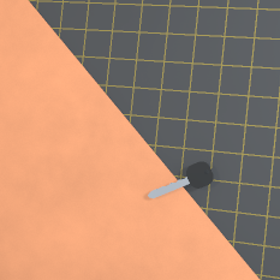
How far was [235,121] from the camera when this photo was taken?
0.367 meters

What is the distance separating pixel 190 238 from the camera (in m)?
0.367

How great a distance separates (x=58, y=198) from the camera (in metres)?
0.384

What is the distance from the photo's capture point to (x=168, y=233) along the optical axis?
36.9 cm

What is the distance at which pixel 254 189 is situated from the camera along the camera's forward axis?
14.29 inches

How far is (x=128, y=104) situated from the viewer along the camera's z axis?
38.0 centimetres
